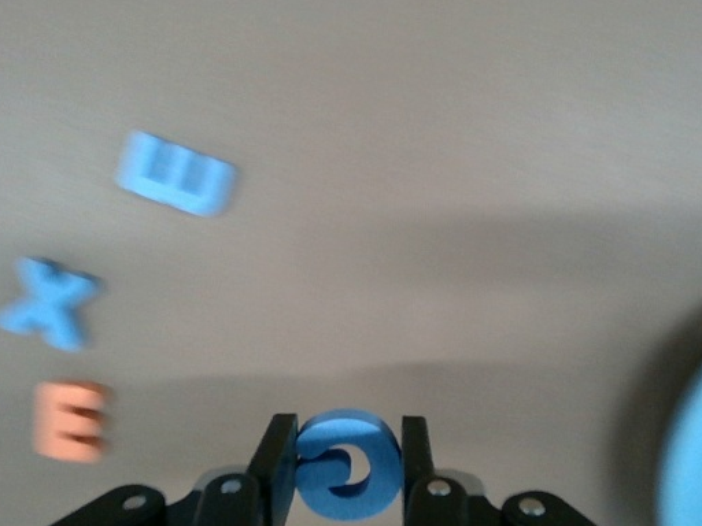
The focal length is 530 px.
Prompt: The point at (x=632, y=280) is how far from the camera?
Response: about 22.8 centimeters

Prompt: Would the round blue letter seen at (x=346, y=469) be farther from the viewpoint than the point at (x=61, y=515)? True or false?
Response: false

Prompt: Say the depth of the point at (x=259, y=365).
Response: about 23.1 centimeters

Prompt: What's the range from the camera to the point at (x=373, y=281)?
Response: about 22.7 centimeters

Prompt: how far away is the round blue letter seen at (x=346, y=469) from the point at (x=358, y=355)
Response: about 8.3 centimeters

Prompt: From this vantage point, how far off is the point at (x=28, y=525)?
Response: about 23.7 centimeters

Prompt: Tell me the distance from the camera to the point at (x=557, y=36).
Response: about 21.7 centimeters

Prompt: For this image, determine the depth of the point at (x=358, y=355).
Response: about 23.1 centimeters

